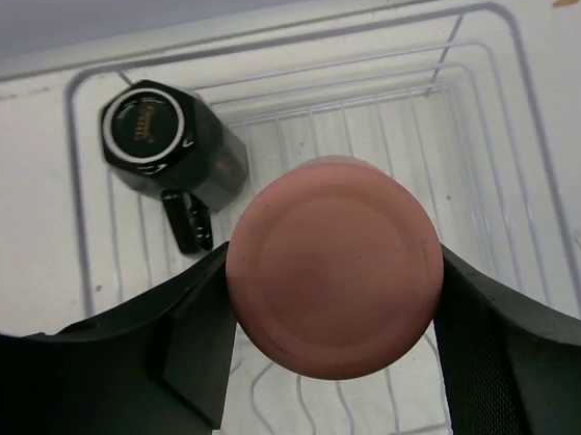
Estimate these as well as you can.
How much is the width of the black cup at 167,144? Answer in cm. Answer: I'd say 6.9 centimeters.
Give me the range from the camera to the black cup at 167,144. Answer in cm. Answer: 24.1 centimeters or so.
